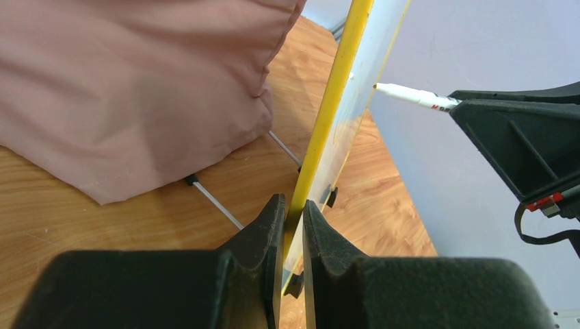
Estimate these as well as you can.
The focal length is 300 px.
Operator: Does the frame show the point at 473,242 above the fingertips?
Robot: No.
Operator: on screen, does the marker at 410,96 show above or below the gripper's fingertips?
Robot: The marker at 410,96 appears above the gripper's fingertips in the picture.
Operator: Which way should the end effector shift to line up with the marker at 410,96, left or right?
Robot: That's right.
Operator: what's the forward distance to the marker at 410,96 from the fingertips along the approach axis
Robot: About 7.3 centimeters.
